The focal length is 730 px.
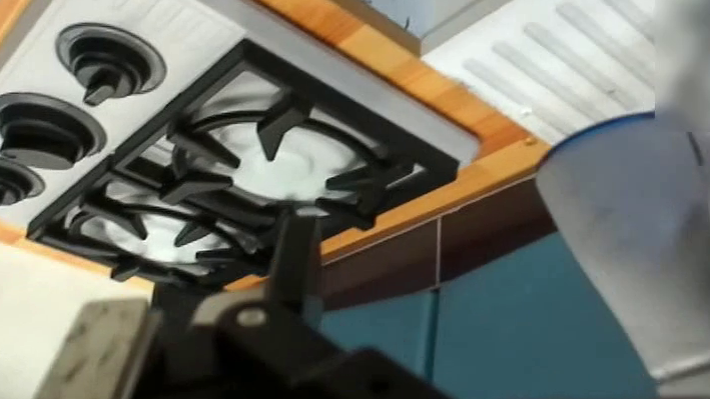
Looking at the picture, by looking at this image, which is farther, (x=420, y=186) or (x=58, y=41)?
(x=420, y=186)

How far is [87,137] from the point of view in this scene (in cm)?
39.7

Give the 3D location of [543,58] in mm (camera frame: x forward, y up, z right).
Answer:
(352, 69, 92)

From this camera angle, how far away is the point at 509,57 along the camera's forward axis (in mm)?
355

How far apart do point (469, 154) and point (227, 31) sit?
5.96 inches

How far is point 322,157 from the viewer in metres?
0.40

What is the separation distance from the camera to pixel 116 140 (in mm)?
412

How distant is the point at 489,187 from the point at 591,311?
0.15 m

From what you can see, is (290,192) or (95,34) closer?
(95,34)

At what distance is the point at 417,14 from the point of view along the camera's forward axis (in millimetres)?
379

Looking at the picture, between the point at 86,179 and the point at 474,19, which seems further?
the point at 86,179

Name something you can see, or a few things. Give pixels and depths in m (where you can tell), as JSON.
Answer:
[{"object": "stove", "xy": [92, 67], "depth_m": 0.347}, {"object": "spout", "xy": [644, 239]}]

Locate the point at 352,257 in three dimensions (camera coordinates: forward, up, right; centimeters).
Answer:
(56.9, -4.4, -0.1)

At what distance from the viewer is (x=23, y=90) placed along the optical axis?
37.2 cm

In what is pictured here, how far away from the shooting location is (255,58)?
1.137 feet

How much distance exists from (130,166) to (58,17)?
110 mm

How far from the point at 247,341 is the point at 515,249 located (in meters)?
0.33

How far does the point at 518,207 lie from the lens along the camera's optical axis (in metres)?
0.44
